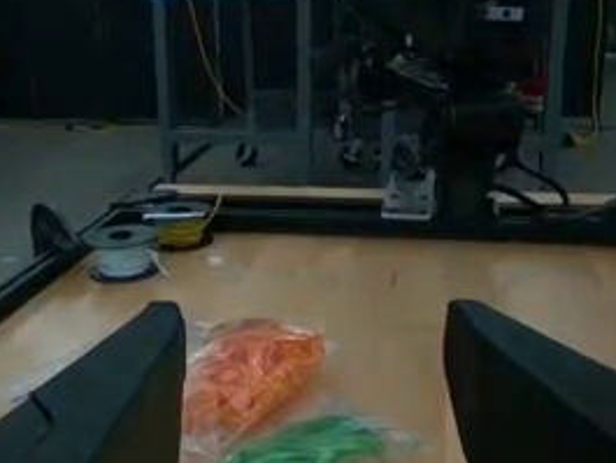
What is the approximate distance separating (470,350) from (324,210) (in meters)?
0.713

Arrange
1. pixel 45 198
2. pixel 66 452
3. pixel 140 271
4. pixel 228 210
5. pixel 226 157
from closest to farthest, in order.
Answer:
1. pixel 66 452
2. pixel 140 271
3. pixel 228 210
4. pixel 45 198
5. pixel 226 157

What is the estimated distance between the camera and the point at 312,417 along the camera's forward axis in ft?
1.504

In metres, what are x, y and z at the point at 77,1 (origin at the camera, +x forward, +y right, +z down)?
(4.533, -1.432, -1.429)

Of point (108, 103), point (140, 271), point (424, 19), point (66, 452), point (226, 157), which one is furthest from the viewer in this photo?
point (108, 103)

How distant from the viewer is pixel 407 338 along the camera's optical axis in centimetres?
55.7

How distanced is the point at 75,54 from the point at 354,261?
14.316 ft

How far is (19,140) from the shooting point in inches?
176.83

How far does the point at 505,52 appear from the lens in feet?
1.881

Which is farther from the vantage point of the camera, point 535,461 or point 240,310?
point 240,310

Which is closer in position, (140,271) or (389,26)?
(389,26)

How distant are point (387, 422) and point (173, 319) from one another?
0.375 metres

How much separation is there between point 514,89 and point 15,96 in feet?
15.153

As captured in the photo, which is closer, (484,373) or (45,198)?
(484,373)

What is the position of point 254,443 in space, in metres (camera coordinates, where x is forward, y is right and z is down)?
(0.403, -0.029, 0.112)

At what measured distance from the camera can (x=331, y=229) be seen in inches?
30.60

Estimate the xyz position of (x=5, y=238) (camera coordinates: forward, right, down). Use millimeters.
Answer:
(2869, -1184, 27)

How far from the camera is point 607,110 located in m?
4.541

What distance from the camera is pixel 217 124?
4.147m

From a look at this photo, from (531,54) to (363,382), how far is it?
0.888ft

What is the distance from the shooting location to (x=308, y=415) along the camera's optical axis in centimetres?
46.1

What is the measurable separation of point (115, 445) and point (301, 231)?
713 millimetres

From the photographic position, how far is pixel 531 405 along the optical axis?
0.275ft
